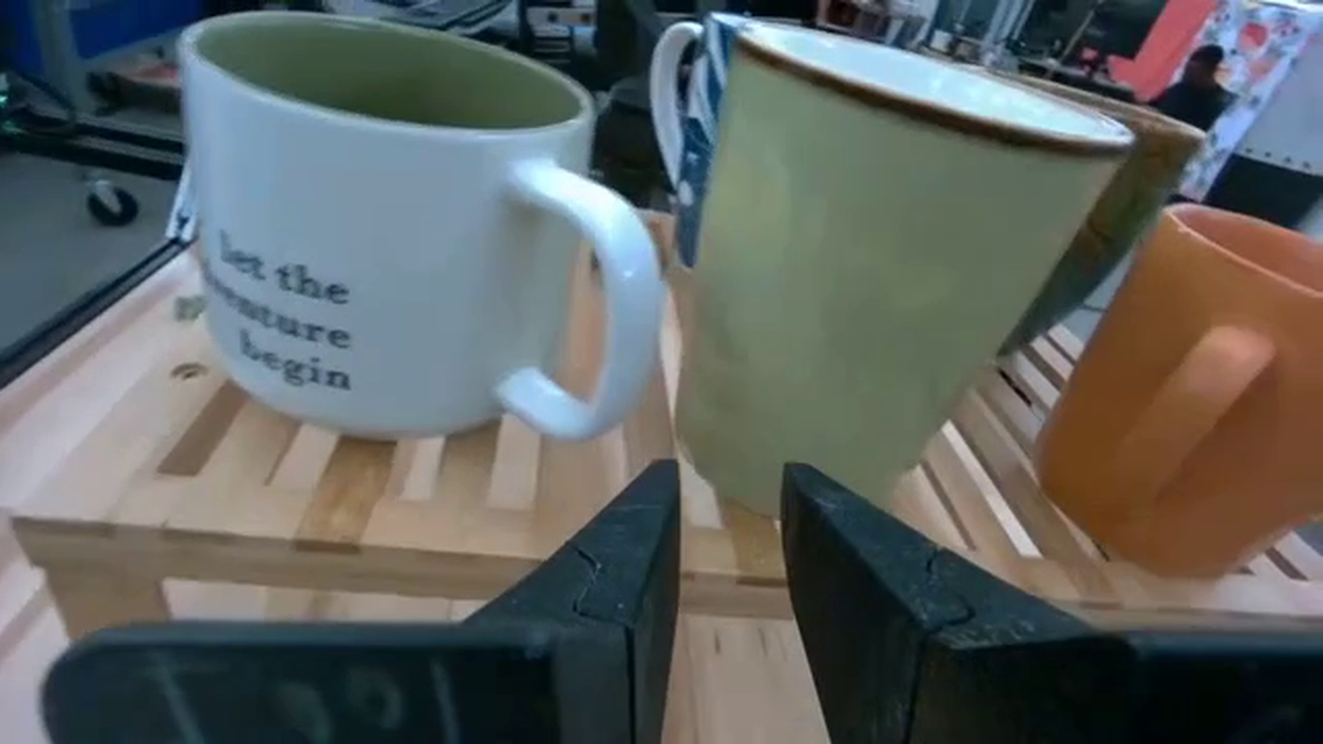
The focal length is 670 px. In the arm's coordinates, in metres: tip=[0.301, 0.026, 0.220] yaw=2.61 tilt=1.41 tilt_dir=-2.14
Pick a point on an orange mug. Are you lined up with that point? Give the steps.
Orange mug: pixel (1183, 432)
Where the gripper would land if it went straight down: (654, 737)
Gap right in the image ≈ 0.131 m
Gap up in the image ≈ 0.061 m
Image right, in the arm's axes = (cos(yaw), sin(yaw)) = (cos(2.61), sin(2.61)) = (-0.862, 0.507)
Image up, in the arm's axes = (-sin(yaw), cos(yaw)) = (-0.507, -0.862)
Move = gap right × image right + gap up × image up = 0.131 × (-0.862, 0.507) + 0.061 × (-0.507, -0.862) = (-0.144, 0.014) m
Goal = tip + move = (0.301, 0.026) + (-0.144, 0.014) = (0.157, 0.040) m
Length of the move = √((-0.144)² + 0.014²) = 0.145 m
Lined up (within 0.02 m)? 0.145 ≥ 0.02, so no
